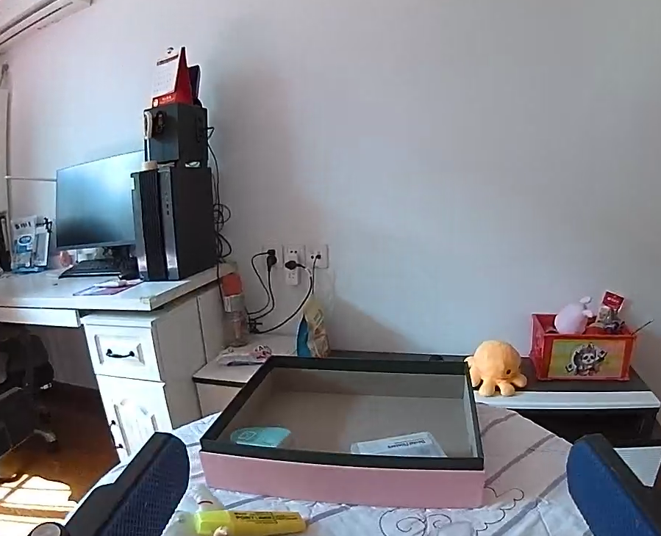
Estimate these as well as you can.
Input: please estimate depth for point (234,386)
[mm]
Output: Roughly 1363 mm from the viewpoint.
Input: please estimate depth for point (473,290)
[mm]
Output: Roughly 1518 mm from the viewpoint.
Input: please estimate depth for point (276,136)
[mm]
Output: Roughly 1607 mm from the viewpoint.
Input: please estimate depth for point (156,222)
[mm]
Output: Roughly 1397 mm from the viewpoint.
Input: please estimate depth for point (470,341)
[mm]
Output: Roughly 1545 mm from the viewpoint.
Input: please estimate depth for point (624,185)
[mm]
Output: Roughly 1324 mm from the viewpoint.
